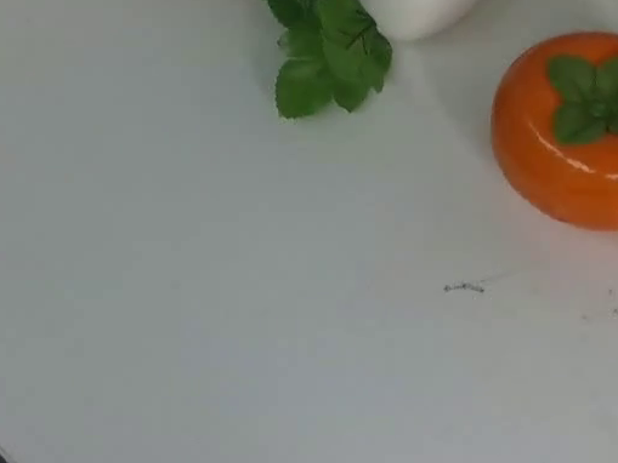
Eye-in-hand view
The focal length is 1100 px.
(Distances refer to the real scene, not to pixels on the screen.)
1. Determine the distance from point (495,46) to point (548,230). Reply in plain English.
The distance from point (495,46) to point (548,230) is 0.098 metres.
2. How far does the camera sit from point (294,376)? Reply in plain English.
Point (294,376) sits 0.450 metres from the camera.
3. what's the real distance point (237,47) to point (449,347)
Reply in plain English.
In the real scene, point (237,47) and point (449,347) are separated by 0.180 metres, point to point.
4. How far is it from point (550,206) over to point (294,376)? Reply in plain English.
The vector from point (550,206) to point (294,376) has a length of 0.125 metres.
5. In this photo, does point (163,101) lie less than 0.8 metres from the point the shot was taken from?
Yes
6. What depth would a depth sensor at the camera report for point (495,46)? Reply in plain English.
The camera depth at point (495,46) is 0.517 metres.
7. Give the depth of point (237,47) relative to the camera. Reply in plain English.
In this image, the depth of point (237,47) is roughly 0.527 metres.
